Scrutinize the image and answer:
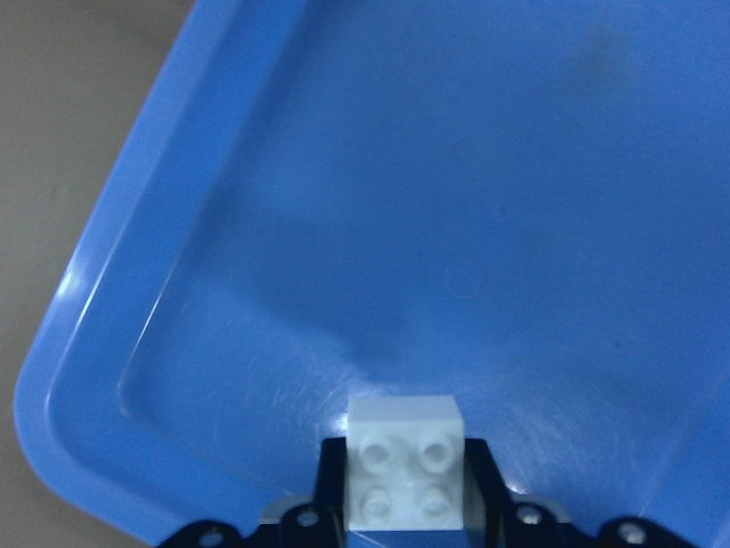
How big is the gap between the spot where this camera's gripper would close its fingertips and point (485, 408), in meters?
0.061

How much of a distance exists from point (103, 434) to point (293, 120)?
0.490ft

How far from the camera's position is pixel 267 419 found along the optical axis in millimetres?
216

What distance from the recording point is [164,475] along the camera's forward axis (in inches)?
8.67

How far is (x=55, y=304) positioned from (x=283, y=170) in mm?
95

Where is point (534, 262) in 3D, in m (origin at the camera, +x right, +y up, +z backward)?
(0.064, 0.004, -0.205)

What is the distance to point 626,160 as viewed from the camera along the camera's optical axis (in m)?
0.201

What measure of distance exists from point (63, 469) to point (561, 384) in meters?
0.196

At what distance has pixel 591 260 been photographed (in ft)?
0.670

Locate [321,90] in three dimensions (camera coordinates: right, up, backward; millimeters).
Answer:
(-19, 70, -204)

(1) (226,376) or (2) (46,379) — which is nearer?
(2) (46,379)

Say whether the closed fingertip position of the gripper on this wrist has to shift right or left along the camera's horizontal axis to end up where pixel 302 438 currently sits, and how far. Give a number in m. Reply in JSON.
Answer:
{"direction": "left", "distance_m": 0.039}

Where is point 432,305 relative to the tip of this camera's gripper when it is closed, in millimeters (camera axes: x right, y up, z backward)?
(13, 46, -48)

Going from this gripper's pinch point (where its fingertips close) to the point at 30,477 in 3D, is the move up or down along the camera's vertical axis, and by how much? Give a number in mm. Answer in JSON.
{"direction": "down", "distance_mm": 30}

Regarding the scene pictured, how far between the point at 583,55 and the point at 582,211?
0.058 meters

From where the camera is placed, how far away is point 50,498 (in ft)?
0.743

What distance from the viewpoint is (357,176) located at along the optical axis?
0.675ft

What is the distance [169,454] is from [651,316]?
0.202 meters

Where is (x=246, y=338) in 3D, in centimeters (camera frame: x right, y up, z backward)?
(-5.0, -2.6, -21.4)

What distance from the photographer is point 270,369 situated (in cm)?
21.4

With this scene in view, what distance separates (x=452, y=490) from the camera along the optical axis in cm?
13.9

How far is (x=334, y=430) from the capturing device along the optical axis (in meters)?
0.215
